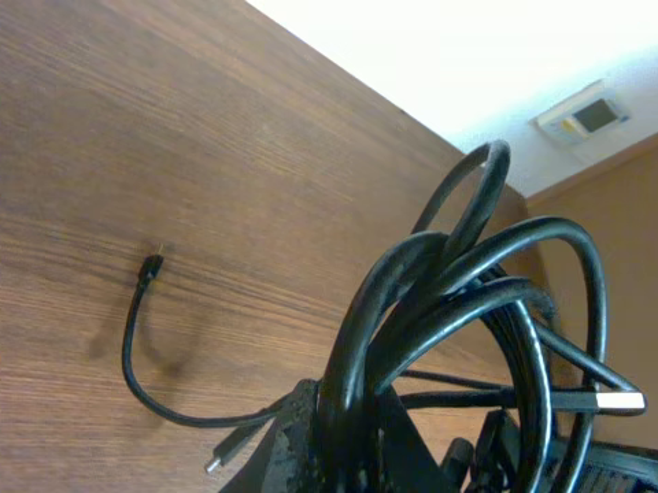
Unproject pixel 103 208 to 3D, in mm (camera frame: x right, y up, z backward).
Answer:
(-173, 29, -350)

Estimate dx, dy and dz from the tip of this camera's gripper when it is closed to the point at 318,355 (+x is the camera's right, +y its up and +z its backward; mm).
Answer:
(-14, -72, -338)

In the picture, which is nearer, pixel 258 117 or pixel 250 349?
pixel 250 349

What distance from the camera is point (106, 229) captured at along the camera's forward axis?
1.131 feet

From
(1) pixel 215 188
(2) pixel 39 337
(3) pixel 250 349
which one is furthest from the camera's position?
(1) pixel 215 188

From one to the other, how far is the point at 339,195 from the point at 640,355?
0.636 metres

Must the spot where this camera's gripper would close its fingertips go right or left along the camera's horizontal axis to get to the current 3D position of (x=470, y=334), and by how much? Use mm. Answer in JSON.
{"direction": "right", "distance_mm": 201}

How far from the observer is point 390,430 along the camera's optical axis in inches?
2.76

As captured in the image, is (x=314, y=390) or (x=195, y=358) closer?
(x=314, y=390)

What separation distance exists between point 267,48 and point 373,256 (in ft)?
0.972

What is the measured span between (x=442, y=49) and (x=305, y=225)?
0.375 m

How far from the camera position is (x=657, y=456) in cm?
19.5

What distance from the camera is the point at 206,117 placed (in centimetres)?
45.6

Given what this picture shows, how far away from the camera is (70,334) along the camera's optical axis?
302mm

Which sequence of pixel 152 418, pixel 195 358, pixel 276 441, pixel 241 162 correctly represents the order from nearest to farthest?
pixel 276 441, pixel 152 418, pixel 195 358, pixel 241 162

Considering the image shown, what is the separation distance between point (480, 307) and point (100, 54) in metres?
0.426

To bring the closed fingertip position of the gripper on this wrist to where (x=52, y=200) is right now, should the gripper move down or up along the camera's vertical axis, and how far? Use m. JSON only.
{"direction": "up", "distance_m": 0.067}

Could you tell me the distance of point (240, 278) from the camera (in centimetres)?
40.8

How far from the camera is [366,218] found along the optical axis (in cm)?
57.1

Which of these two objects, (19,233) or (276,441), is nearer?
(276,441)

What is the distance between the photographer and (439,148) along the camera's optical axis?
31.58 inches

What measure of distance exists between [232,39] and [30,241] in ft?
1.109

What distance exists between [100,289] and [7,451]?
0.360ft

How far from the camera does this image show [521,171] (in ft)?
3.063

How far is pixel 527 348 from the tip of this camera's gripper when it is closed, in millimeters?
51

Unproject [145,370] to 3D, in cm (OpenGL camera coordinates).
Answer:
(-13.1, -8.9, -32.5)

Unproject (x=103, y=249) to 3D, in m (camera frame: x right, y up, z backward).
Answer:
(-0.167, -0.003, -0.338)
